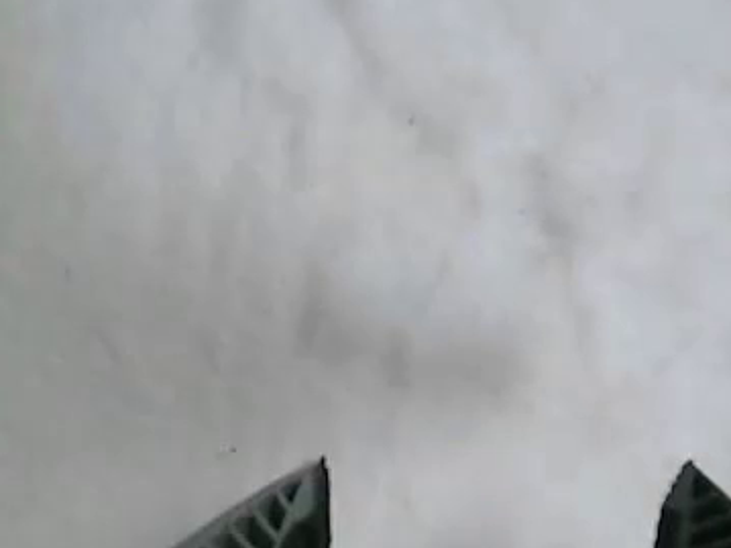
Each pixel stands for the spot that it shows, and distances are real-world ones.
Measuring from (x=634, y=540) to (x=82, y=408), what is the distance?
0.10m

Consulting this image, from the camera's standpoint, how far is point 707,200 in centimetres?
14.8

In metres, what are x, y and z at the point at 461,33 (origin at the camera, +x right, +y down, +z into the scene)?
(0.016, -0.040, 0.154)

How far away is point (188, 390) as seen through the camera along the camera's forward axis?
16.2 centimetres

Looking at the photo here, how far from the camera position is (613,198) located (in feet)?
0.49

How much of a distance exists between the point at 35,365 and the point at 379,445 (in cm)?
6.4

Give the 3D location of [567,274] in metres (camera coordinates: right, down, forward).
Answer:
(0.033, 0.000, 0.152)

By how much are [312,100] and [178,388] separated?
0.06 metres

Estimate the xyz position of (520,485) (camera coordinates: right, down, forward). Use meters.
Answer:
(0.026, 0.036, 0.153)

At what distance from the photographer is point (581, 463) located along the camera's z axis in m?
0.15

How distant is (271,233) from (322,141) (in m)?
0.02

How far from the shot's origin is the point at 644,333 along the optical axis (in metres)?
0.15

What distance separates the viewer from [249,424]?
16.0 centimetres

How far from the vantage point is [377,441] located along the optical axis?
0.16 meters

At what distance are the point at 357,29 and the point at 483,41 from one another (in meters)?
0.02

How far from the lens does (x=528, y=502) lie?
15.3 cm

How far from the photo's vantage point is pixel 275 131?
0.16 meters
